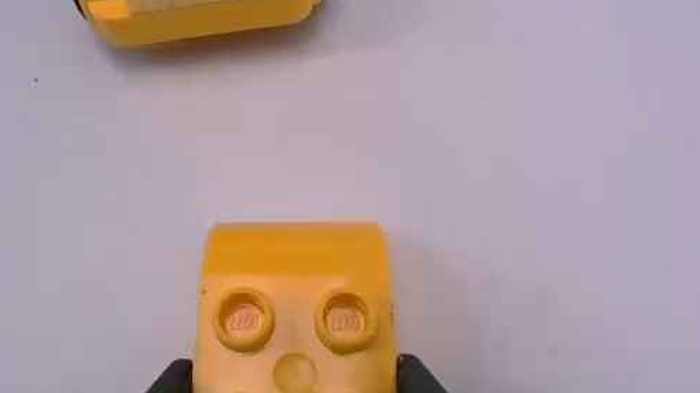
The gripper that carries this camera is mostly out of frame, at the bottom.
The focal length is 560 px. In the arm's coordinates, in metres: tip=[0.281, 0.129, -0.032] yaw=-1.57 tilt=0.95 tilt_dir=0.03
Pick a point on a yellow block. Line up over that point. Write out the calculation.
Yellow block: pixel (293, 376)
Where the gripper would land: (292, 389)
Error right in the picture ≈ 0.001 m
Error up in the picture ≈ 0.000 m
Picture right, in the arm's axes = (cos(yaw), sin(yaw)) = (cos(-1.57), sin(-1.57)) = (0.001, -1.000)
Picture up, in the arm's axes = (-sin(yaw), cos(yaw)) = (1.000, 0.001)
Move = error right · picture right + error up · picture up = 0.001 · (0.001, -1.000) + 0.000 · (1.000, 0.001) = (0.000, -0.001) m
Goal = tip + move = (0.281, 0.129) + (0.000, -0.001) = (0.281, 0.128) m
Distance to move = √(0.000² + (-0.001)²) = 0.001 m
Lined up before the move (within 0.02 m)? 0.001 < 0.02, so yes
